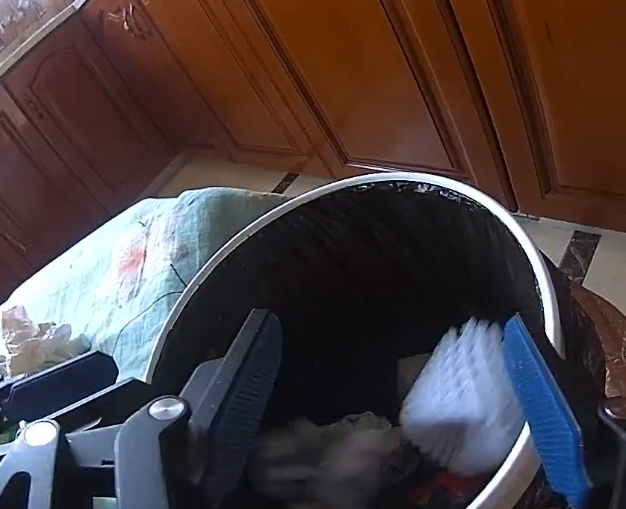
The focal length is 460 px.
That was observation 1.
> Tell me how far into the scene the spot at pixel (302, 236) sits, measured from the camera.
26 centimetres
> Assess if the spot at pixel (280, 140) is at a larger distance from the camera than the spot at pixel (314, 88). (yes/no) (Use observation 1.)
yes
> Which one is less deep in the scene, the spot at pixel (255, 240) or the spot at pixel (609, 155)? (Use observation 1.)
the spot at pixel (255, 240)
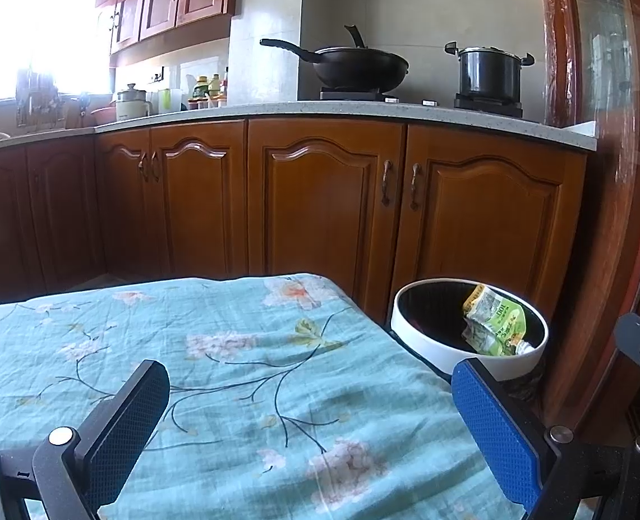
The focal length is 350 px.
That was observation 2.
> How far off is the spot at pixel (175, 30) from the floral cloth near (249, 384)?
157 centimetres
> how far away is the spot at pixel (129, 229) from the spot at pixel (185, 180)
36 centimetres
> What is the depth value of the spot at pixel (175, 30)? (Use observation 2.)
124 centimetres
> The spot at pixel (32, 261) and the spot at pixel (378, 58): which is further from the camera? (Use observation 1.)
the spot at pixel (32, 261)
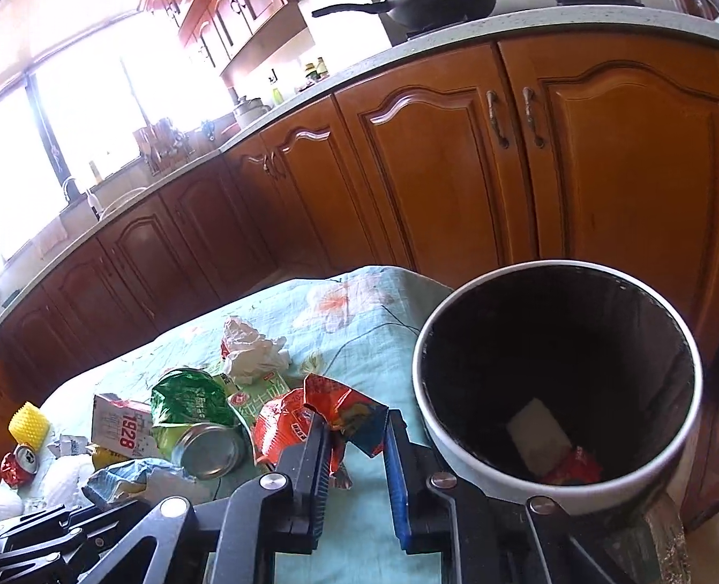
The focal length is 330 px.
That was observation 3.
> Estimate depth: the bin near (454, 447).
14 centimetres
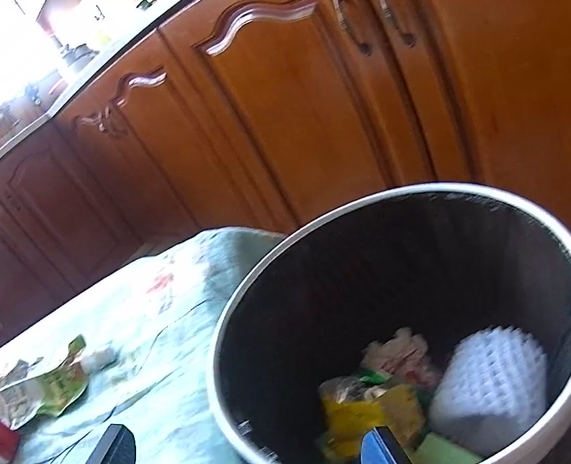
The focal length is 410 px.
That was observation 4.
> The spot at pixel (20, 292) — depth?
126 centimetres
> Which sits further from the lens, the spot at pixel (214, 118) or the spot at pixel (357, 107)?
the spot at pixel (214, 118)
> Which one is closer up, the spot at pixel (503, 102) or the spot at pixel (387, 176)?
the spot at pixel (503, 102)
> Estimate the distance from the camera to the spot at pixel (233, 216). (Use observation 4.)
109 centimetres
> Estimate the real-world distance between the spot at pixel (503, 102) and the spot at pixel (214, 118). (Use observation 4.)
58 centimetres
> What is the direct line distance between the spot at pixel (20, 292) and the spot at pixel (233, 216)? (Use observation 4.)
88 centimetres
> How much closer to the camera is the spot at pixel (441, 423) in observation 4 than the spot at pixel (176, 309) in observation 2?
22 centimetres
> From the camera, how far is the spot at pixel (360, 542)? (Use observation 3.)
13 centimetres
